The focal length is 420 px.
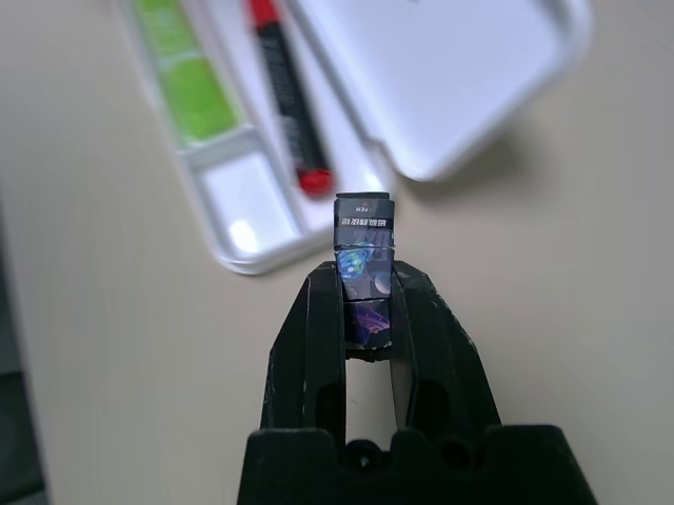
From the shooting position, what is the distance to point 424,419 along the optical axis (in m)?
0.083

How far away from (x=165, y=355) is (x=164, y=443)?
0.117 ft

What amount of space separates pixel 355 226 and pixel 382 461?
70 mm

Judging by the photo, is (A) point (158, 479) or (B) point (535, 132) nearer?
(A) point (158, 479)

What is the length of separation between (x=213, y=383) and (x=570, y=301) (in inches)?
6.45

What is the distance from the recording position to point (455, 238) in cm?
19.7

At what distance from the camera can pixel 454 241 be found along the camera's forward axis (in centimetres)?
19.7

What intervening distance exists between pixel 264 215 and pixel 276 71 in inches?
2.85

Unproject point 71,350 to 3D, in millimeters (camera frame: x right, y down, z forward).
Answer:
(-113, 43, 179)

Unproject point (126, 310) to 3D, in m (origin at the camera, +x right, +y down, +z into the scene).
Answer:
(-0.090, 0.026, 0.184)

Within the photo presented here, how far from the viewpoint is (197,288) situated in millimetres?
187

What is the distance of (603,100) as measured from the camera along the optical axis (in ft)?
0.716

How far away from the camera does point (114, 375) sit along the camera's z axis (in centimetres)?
17.7

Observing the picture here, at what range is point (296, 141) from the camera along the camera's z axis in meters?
0.192

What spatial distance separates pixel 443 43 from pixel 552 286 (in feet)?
0.386

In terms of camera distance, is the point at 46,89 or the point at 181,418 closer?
the point at 181,418

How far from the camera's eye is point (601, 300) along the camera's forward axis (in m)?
0.189

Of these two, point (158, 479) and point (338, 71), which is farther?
point (338, 71)

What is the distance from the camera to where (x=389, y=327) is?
0.114 meters

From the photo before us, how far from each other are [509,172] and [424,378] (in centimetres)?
15.9

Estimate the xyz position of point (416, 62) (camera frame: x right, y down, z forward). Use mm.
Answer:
(37, -82, 177)
